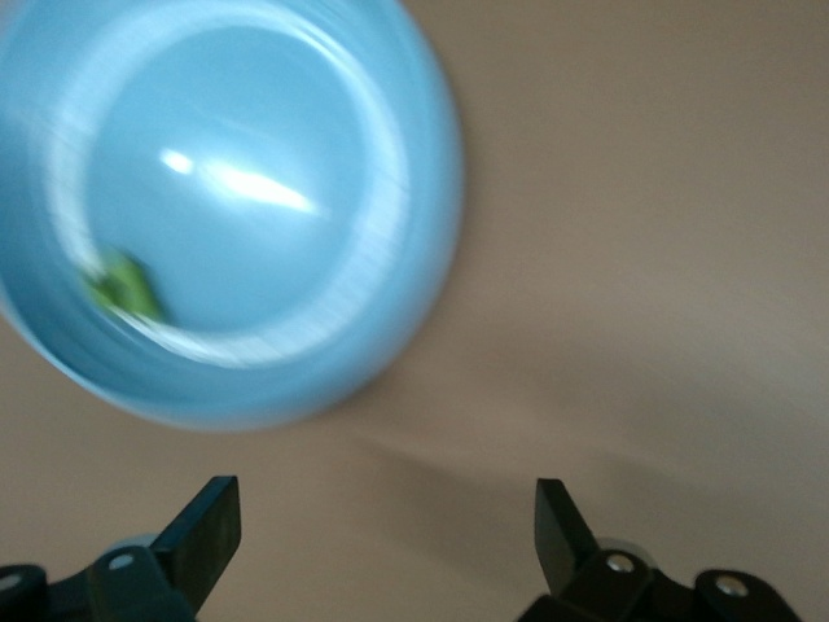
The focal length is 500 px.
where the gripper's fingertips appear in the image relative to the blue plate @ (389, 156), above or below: below
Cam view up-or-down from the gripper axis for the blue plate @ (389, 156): up
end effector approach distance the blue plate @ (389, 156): 4.5cm
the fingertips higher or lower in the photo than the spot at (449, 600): higher
